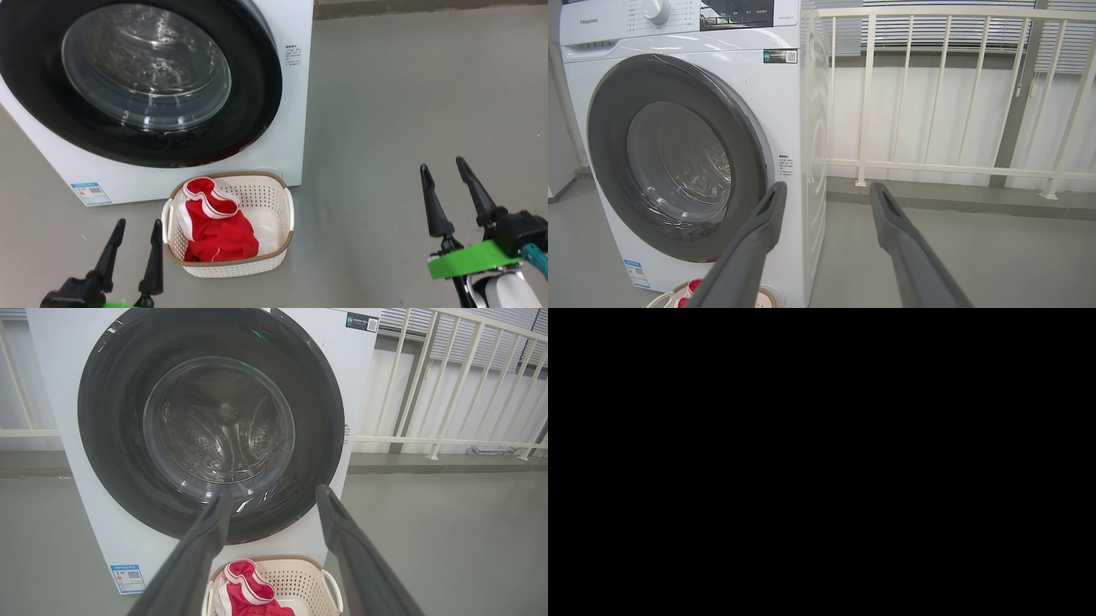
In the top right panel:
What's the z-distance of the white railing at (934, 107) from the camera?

Roughly 118.7 cm

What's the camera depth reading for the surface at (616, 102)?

Roughly 44.4 cm

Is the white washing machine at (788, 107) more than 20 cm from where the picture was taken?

Yes

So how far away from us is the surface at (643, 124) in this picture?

Roughly 50.8 cm

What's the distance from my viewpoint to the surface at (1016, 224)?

Roughly 101.5 cm

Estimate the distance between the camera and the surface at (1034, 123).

Roughly 111.3 cm

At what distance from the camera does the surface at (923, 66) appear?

Roughly 116.4 cm

